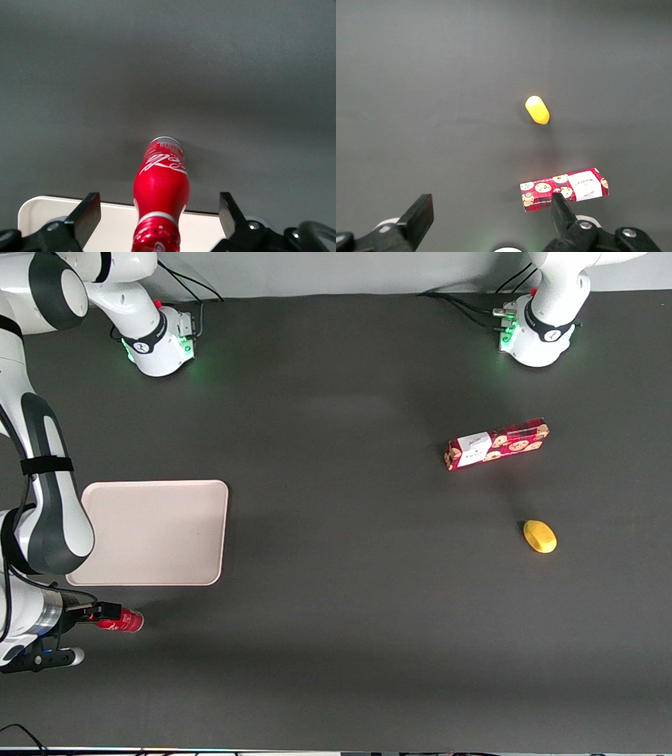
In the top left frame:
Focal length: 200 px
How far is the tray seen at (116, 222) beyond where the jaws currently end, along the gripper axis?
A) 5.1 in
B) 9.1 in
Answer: A)
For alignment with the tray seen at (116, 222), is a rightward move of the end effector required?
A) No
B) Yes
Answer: A)
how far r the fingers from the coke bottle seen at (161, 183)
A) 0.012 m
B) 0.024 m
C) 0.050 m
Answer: A)
